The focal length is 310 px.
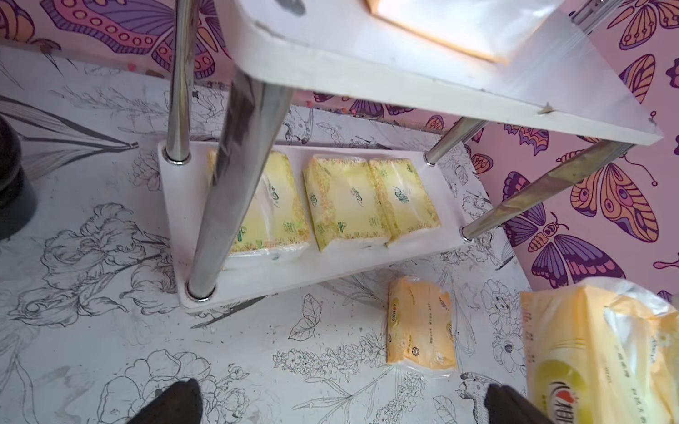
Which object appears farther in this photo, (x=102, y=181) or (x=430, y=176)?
(x=430, y=176)

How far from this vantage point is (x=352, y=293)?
46.8 cm

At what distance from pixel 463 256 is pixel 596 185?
0.31 m

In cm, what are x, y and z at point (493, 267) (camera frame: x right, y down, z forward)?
(33.7, 11.4, 65.6)

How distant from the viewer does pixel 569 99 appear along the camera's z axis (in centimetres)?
22.3

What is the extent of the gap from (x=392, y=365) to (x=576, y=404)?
0.31 meters

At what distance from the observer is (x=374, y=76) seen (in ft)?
0.39

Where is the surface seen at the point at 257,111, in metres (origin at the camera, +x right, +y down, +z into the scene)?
(-0.033, -0.037, 0.126)

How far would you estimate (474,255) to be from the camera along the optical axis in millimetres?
648

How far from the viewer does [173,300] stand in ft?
1.17

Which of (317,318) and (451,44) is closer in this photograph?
(451,44)

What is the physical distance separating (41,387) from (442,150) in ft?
2.02

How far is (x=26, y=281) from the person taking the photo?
12.14 inches

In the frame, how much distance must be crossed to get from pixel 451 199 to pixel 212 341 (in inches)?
18.35

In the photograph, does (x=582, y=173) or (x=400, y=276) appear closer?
(x=582, y=173)

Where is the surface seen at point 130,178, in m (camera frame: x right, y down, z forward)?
(-0.270, -0.040, 0.405)

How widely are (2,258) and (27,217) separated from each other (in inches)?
1.71

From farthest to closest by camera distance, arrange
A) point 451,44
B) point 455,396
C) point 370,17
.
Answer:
point 455,396
point 451,44
point 370,17

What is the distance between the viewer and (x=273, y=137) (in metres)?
0.14

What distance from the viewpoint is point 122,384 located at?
0.988 feet

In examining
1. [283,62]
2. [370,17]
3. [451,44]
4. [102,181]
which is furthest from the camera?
[102,181]

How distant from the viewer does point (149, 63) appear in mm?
515

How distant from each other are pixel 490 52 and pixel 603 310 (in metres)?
0.15
